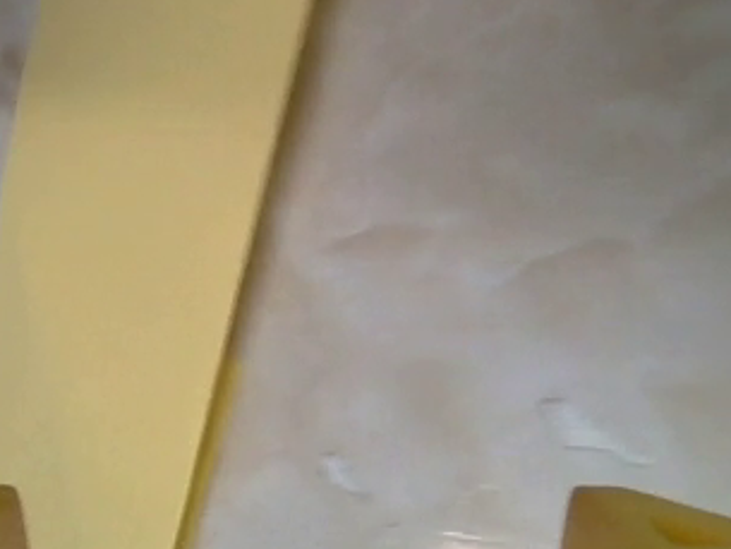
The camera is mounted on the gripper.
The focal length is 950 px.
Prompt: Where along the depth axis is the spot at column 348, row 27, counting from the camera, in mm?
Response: 174 mm

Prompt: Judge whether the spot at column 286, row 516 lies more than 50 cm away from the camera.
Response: no

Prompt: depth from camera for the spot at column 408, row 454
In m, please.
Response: 0.176 m

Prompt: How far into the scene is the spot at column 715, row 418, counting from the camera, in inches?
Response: 5.6 in

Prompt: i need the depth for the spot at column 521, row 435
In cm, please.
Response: 16.1 cm

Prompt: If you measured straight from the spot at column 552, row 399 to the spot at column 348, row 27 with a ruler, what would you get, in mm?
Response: 76 mm

